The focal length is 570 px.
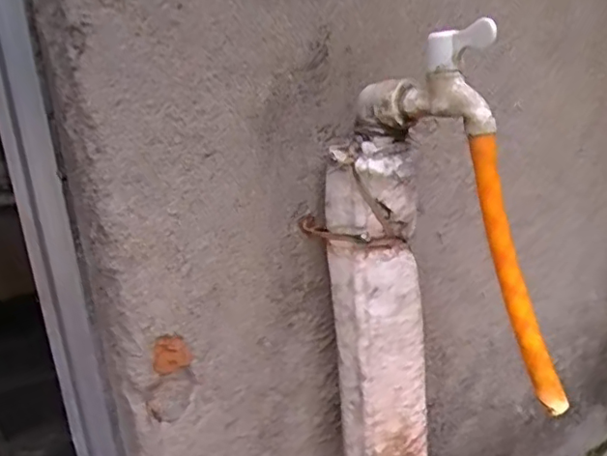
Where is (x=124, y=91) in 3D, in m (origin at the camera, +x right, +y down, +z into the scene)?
(-0.131, -0.100, 0.418)

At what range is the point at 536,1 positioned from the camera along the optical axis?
68.6cm

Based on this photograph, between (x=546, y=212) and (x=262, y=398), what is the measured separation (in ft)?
1.590

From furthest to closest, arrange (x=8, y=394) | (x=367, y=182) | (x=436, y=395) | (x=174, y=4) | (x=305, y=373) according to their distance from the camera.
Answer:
1. (x=8, y=394)
2. (x=436, y=395)
3. (x=305, y=373)
4. (x=367, y=182)
5. (x=174, y=4)

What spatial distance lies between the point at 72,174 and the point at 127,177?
57 millimetres

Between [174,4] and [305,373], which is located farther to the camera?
[305,373]

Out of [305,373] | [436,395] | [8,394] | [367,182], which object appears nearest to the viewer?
[367,182]

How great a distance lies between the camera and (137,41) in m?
0.418

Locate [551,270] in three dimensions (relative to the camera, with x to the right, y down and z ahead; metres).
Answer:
(0.369, 0.064, 0.855)

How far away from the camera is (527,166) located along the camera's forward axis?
0.734 metres

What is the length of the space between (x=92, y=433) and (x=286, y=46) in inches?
15.75

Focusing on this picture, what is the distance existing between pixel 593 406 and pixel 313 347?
0.689m

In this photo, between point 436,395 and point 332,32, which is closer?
point 332,32

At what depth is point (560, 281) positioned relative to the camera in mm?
878

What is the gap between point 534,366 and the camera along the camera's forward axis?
1.389ft

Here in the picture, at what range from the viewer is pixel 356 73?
54.0cm

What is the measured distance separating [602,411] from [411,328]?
2.407ft

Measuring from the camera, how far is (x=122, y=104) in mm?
424

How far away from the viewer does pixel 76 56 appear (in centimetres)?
39.1

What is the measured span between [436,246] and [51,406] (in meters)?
1.074

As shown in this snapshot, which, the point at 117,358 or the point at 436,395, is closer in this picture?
the point at 117,358

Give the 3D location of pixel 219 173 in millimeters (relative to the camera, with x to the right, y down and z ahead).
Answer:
(-69, -45, 477)

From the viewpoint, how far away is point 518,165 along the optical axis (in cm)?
72.1
